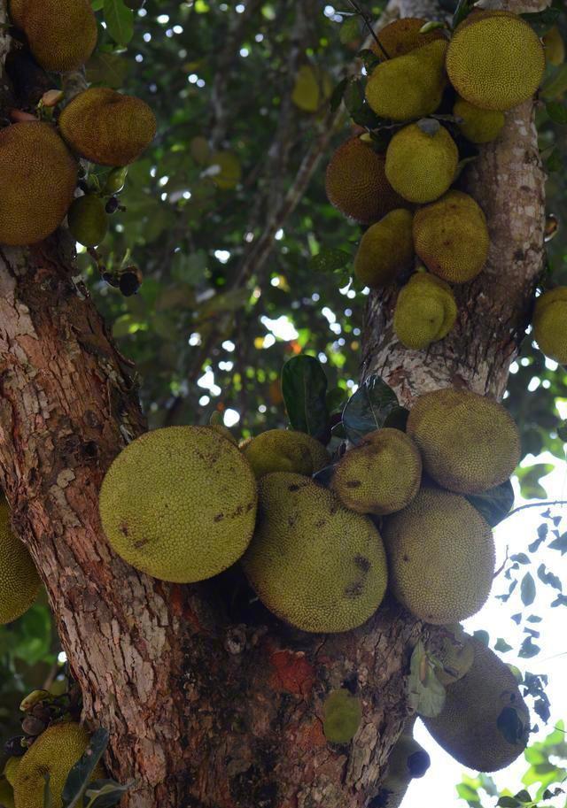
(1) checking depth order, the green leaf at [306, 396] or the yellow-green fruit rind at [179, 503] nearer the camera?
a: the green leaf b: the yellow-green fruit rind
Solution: b
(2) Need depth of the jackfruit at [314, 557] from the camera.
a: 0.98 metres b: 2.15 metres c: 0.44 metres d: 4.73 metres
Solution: b
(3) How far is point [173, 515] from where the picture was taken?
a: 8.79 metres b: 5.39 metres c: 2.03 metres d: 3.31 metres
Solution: c
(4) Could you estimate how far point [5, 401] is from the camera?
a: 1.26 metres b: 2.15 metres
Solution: b
